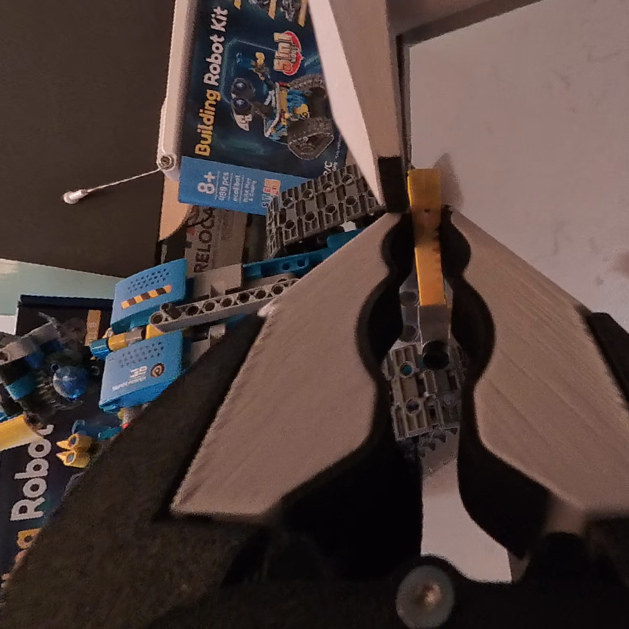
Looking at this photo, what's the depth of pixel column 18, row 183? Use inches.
Close to 19 in.
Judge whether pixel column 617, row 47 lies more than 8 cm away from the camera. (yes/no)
Yes
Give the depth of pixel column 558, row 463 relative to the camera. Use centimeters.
Depth: 7 cm.
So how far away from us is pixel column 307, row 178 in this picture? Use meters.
0.44 m.
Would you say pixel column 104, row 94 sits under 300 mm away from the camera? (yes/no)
No
